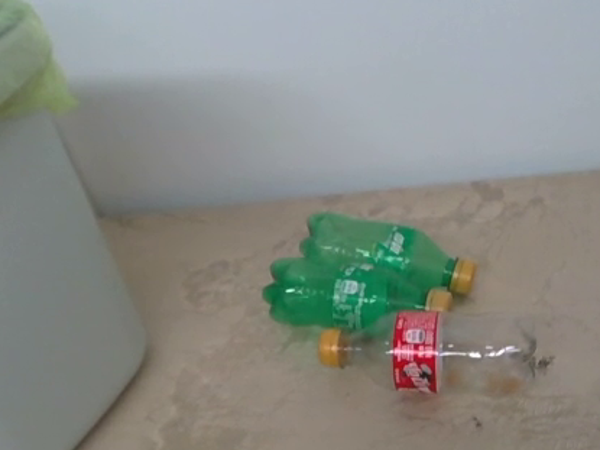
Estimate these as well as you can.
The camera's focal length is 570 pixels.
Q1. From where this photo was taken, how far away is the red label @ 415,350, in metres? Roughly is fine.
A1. 0.41 m.

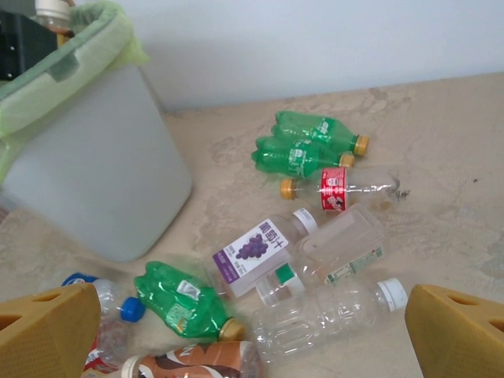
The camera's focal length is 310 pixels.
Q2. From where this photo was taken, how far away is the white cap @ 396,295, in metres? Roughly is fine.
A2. 0.32 m.

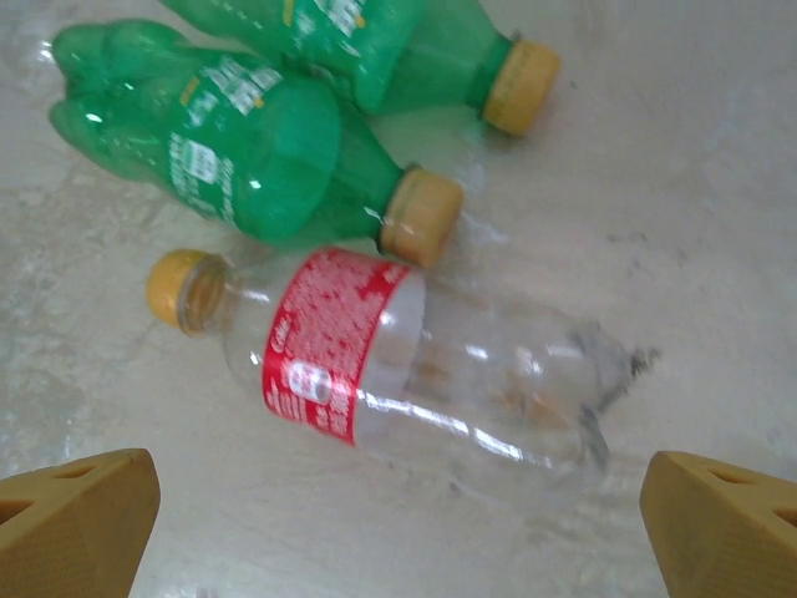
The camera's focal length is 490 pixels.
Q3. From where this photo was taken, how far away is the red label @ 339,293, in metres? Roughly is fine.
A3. 0.14 m.

